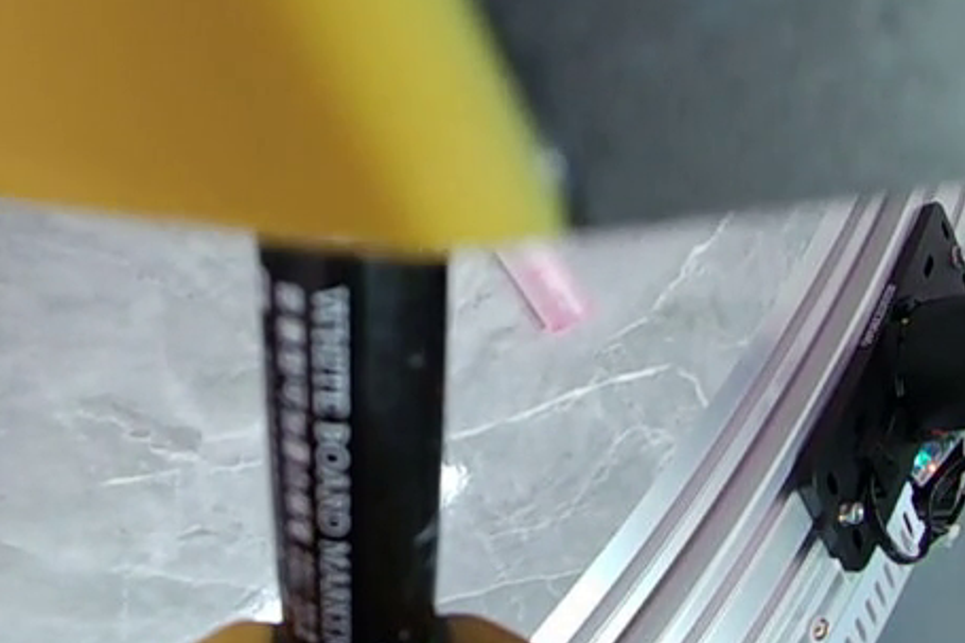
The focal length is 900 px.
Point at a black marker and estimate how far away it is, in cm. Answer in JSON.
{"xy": [355, 329], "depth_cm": 6.4}
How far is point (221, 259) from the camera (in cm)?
22.4
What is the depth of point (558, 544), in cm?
25.6
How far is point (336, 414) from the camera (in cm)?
6.6
